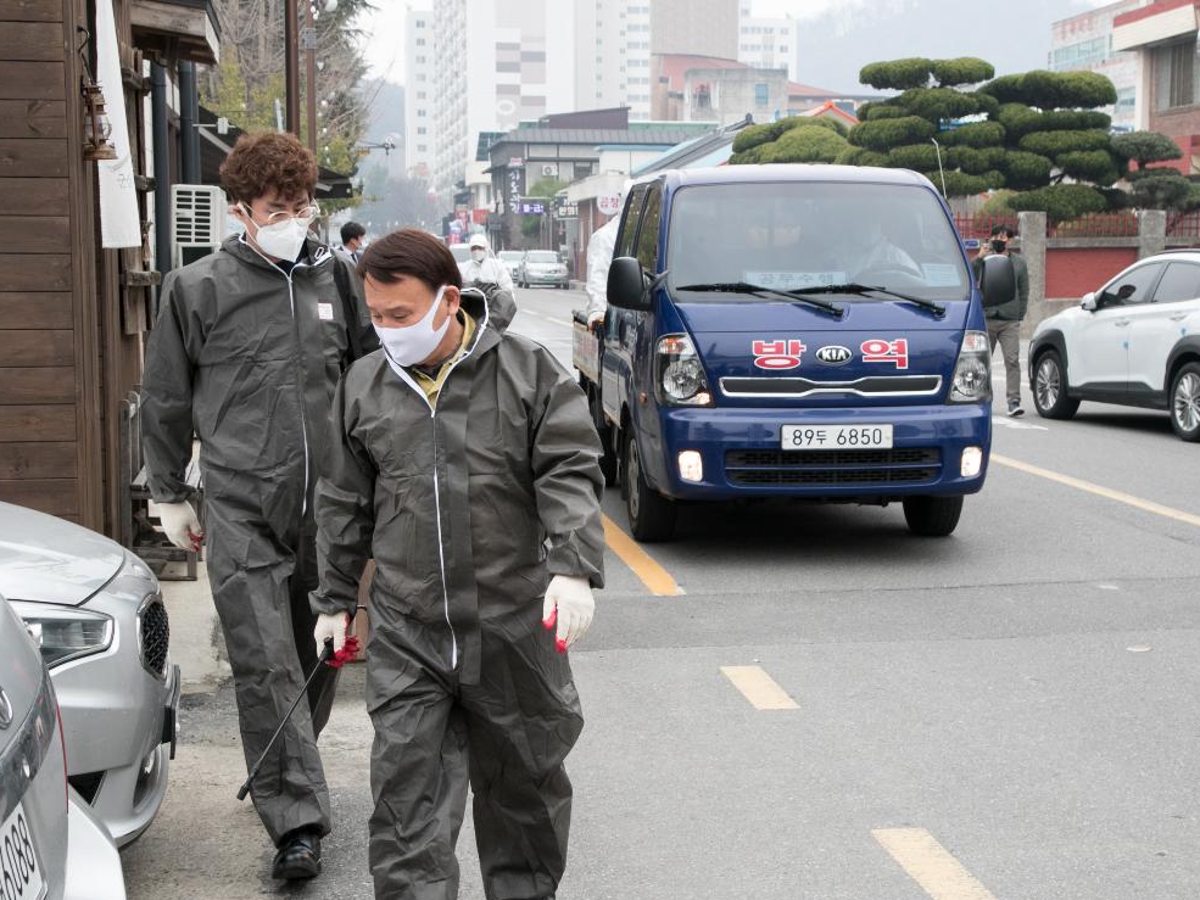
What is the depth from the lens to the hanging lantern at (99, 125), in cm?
766.4
